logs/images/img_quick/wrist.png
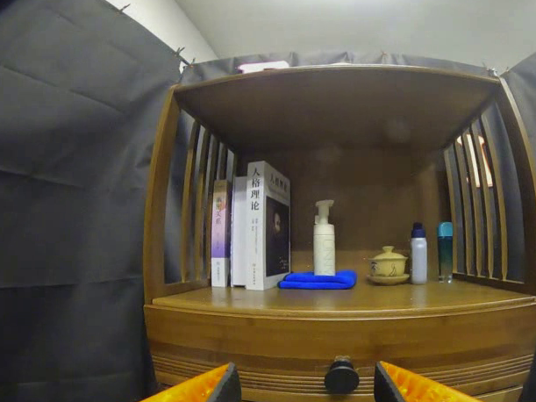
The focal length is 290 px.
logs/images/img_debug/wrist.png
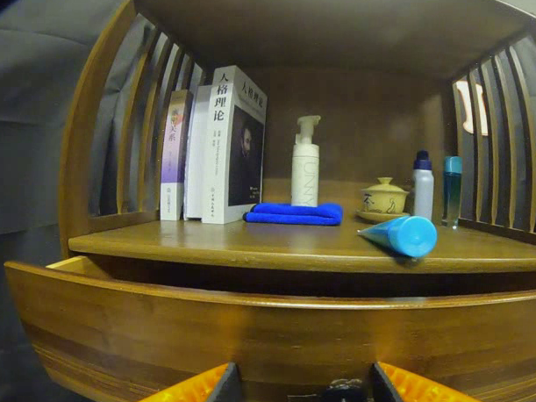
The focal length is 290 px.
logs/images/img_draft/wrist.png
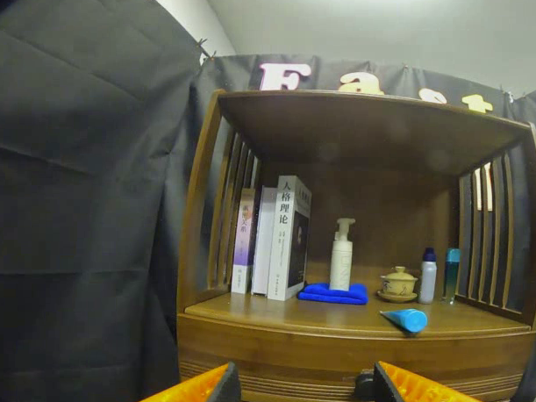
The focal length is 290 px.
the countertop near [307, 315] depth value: 39.1 centimeters
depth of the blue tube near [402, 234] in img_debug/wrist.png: 18.4 centimeters
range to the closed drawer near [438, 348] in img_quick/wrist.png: 23.5 centimeters
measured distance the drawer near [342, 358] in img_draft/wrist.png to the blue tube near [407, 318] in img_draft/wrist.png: 10.2 centimeters
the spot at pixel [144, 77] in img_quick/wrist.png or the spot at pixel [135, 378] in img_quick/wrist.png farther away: The spot at pixel [144, 77] in img_quick/wrist.png
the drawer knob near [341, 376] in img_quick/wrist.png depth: 23.1 centimeters
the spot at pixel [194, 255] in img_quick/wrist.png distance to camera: 49.8 centimeters
